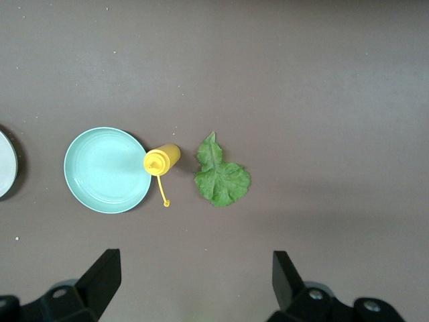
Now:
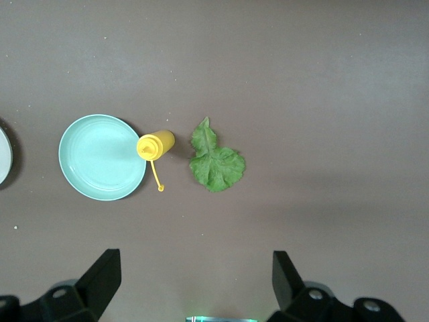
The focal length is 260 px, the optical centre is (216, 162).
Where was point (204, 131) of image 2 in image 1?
[210, 146]
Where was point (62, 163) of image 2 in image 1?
[67, 175]
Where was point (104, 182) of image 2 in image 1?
[108, 195]
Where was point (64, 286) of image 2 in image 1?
on the gripper
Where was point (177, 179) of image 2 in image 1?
[182, 193]
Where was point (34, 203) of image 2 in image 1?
[37, 214]
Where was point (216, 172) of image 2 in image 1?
[221, 187]
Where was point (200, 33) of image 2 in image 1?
[209, 49]
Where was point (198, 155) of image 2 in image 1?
[203, 170]
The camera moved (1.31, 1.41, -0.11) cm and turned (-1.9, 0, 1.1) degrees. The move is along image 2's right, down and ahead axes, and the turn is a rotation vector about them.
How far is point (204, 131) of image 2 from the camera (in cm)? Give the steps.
Match in image 1: (210, 146)
Lens distortion: small
Corrected for the turn = (210, 146) rotated by (1.9, 0, -1.1) degrees = (210, 137)
Shift in x = 210 - 204 = 6 px, too small to triangulate
Depth ≈ 58.4 cm
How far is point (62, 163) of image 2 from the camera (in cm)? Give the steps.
Match in image 1: (67, 175)
Lens distortion: small
Corrected for the turn = (67, 175) rotated by (1.9, 0, -1.1) degrees = (67, 169)
Shift in y = 169 - 163 = 6 px, too small to triangulate
Depth ≈ 58.4 cm
